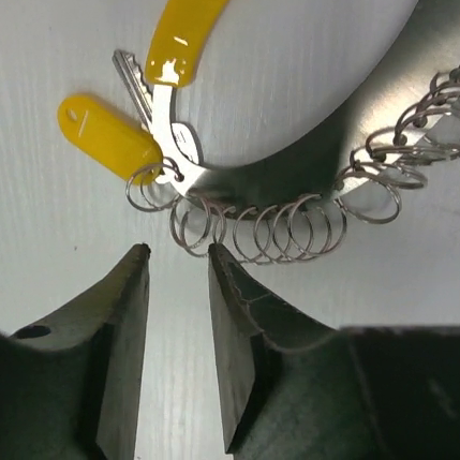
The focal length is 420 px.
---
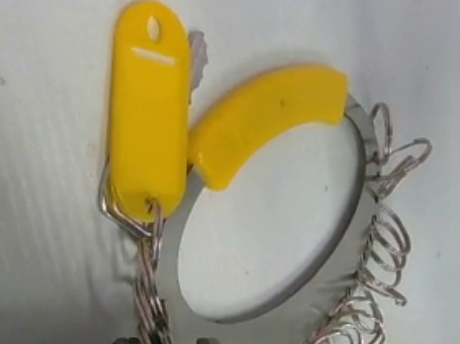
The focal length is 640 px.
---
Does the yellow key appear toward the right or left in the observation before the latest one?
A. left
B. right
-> A.
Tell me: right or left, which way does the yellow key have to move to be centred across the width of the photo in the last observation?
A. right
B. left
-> A.
